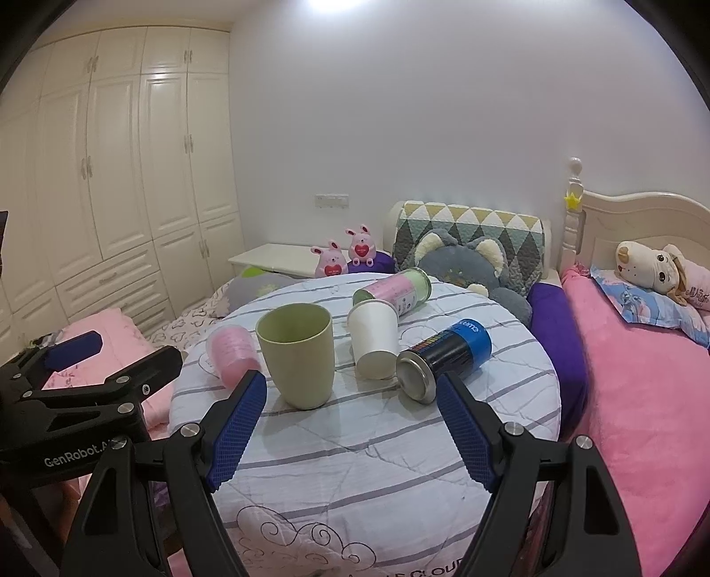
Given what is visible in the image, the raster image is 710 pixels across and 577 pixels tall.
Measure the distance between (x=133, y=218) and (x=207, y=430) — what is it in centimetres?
188.3

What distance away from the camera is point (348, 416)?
0.894 feet

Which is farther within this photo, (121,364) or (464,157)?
(464,157)

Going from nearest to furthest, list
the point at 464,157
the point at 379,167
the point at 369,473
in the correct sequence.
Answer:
the point at 369,473
the point at 464,157
the point at 379,167

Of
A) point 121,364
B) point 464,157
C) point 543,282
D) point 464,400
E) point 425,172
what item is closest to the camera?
point 464,400

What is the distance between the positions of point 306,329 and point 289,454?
13.5cm

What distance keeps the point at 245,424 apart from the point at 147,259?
1.90m

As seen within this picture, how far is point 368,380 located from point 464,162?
1115 millimetres

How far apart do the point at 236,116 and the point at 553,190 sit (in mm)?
2073

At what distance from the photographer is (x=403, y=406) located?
27.9cm

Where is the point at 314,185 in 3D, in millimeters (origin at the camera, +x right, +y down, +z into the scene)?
(-213, -699, 1508)

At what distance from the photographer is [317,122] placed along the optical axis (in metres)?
1.30

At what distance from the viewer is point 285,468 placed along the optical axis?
215mm

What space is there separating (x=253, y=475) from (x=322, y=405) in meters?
0.11

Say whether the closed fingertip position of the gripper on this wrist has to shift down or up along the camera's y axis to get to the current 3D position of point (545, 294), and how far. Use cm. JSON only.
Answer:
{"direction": "up", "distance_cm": 7.0}

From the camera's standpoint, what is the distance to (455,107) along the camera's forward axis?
35.91 inches

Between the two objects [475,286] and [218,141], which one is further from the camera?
[218,141]

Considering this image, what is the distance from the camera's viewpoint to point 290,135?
1.42m

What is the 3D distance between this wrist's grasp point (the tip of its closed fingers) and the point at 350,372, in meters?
0.21

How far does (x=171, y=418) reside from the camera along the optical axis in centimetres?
26.5

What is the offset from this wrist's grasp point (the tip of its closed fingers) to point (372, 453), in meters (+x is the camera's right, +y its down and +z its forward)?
(0.020, 0.103, 0.099)

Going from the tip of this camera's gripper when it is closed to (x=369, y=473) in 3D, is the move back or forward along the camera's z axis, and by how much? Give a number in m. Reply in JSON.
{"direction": "forward", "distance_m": 0.079}

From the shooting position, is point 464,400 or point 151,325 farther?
point 151,325

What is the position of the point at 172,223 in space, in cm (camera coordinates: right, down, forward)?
(-121.5, -54.6, 152.7)

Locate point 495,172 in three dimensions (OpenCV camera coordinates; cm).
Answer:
(63.0, -56.9, 96.6)

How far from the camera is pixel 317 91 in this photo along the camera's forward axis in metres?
1.20

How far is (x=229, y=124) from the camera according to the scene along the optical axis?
63.92 inches
